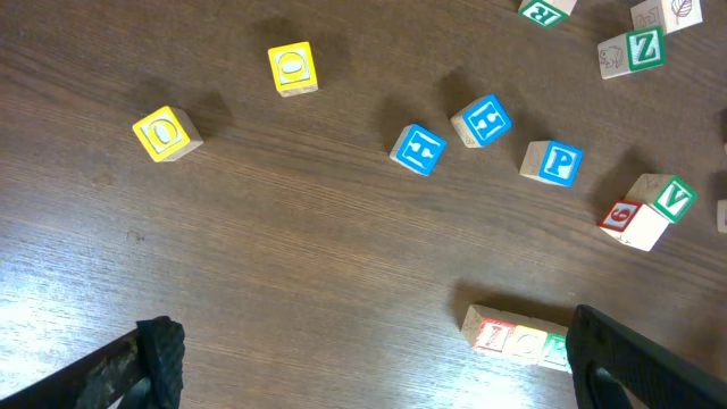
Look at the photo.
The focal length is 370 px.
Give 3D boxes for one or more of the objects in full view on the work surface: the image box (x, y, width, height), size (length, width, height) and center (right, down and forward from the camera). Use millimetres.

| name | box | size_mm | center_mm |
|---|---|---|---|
| yellow letter block | [268, 42, 50, 55] | [32, 30, 31] | [-52, -100, 280] |
| wooden alphabet block | [450, 94, 62, 54] | [34, 33, 31] | [92, -66, 297] |
| wooden alphabet block | [598, 26, 68, 54] | [36, 30, 31] | [216, -122, 300] |
| wooden alphabet block | [520, 141, 63, 46] | [34, 32, 31] | [153, -34, 306] |
| wooden alphabet block | [625, 174, 72, 49] | [34, 32, 31] | [256, -7, 318] |
| wooden alphabet block | [600, 200, 69, 51] | [35, 33, 31] | [232, 19, 320] |

